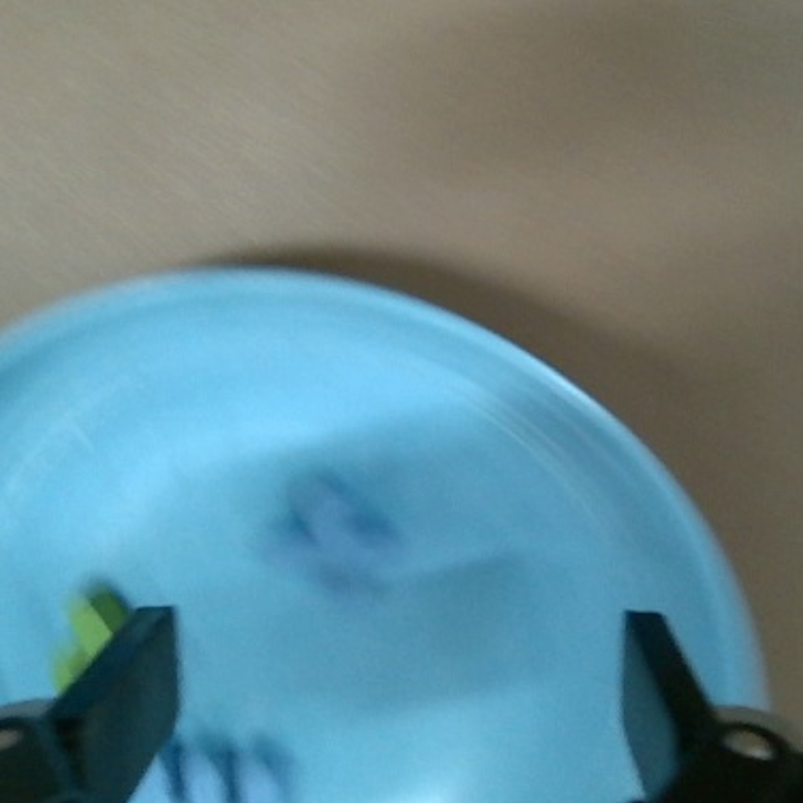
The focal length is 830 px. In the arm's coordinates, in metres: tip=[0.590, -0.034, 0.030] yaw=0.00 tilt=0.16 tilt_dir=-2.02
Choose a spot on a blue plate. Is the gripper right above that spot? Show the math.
Blue plate: pixel (398, 532)
Spot straight below the gripper: (416, 585)
Error right in the image ≈ -0.004 m
Error up in the image ≈ 0.013 m
Image right, in the arm's axes = (cos(yaw), sin(yaw)) = (cos(0.00), sin(0.00)) = (1.000, 0.000)
Image up, in the arm's axes = (-sin(yaw), cos(yaw)) = (0.000, 1.000)
Move = error right × image right + error up × image up = -0.004 × (1.000, 0.000) + 0.013 × (0.000, 1.000) = (-0.004, 0.013) m
Target = tip + move = (0.590, -0.034) + (-0.004, 0.013) = (0.586, -0.021) m
Distance to move = √((-0.004)² + 0.013²) = 0.014 m
Lined up (within 0.02 m)? 0.014 < 0.02, so yes
